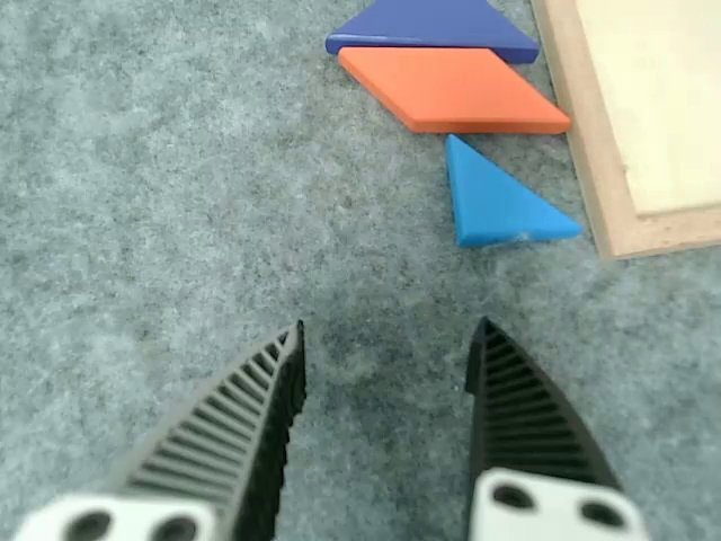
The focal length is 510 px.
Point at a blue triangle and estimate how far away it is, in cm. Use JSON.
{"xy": [496, 209], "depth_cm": 14.6}
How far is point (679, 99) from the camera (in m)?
0.155
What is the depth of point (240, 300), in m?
0.152
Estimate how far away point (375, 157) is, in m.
0.161
